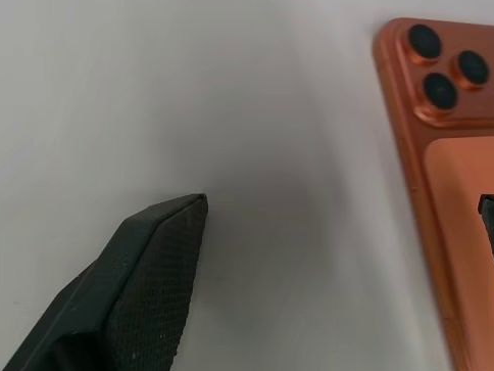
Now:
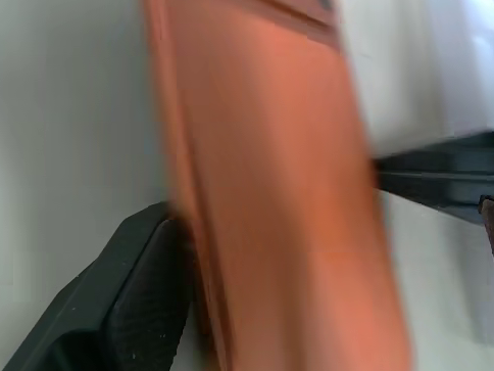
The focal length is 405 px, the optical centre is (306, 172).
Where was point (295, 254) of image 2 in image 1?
out of view
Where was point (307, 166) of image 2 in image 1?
out of view
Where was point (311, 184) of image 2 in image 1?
out of view
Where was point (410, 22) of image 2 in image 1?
out of view
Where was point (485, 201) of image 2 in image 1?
on the gripper
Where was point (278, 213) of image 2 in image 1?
out of view
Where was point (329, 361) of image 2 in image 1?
out of view
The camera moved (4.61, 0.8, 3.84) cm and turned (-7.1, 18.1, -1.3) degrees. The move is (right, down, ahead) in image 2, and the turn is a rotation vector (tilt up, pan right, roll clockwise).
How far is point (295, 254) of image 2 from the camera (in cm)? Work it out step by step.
In image 1: out of view, so can't triangulate
Depth: about 9.8 cm
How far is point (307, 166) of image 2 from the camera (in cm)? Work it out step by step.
In image 1: out of view, so can't triangulate
Depth: about 11.1 cm
